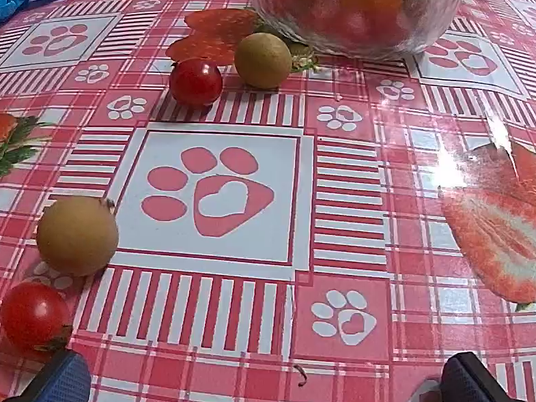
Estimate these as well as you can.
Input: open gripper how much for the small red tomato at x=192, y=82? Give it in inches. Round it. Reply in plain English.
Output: 1 in wide.
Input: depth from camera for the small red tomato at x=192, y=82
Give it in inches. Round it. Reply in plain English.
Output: About 7 in from the camera.
